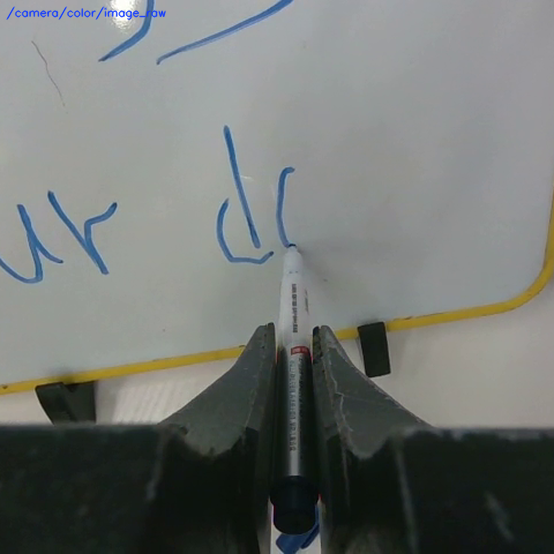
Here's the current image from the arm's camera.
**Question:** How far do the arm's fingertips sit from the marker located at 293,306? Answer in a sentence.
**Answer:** Distance is 12mm.

